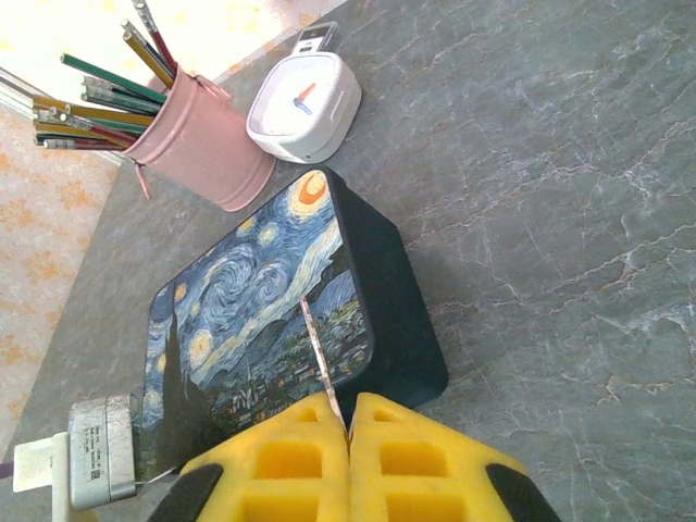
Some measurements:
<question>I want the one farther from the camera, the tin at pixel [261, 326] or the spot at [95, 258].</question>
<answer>The spot at [95, 258] is further away.</answer>
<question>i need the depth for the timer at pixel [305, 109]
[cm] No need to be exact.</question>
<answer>36 centimeters or so.</answer>
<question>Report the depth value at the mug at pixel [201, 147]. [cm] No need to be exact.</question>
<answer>I'd say 37 centimeters.</answer>
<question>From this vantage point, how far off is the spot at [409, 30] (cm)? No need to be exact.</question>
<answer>37 centimeters from the camera.</answer>
